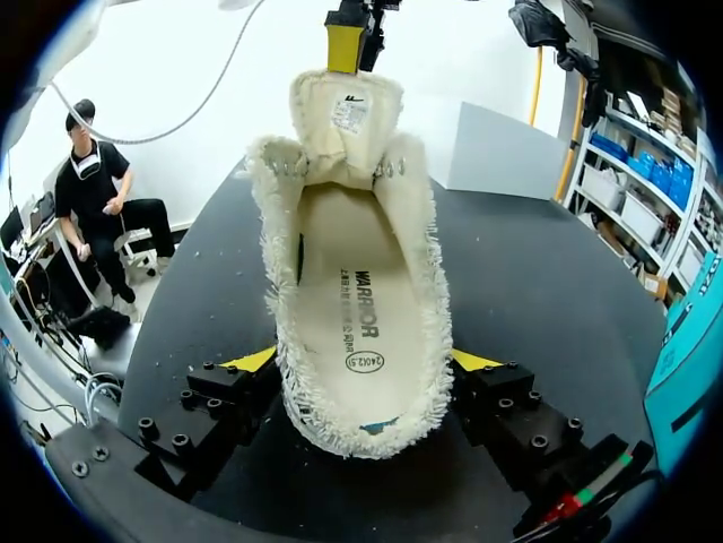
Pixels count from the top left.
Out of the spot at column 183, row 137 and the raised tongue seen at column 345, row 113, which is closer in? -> raised tongue seen at column 345, row 113
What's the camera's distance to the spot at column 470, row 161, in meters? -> 0.314
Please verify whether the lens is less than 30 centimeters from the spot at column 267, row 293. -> yes
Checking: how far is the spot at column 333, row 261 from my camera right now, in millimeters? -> 139
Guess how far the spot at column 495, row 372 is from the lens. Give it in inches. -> 2.8
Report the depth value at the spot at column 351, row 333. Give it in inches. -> 4.4
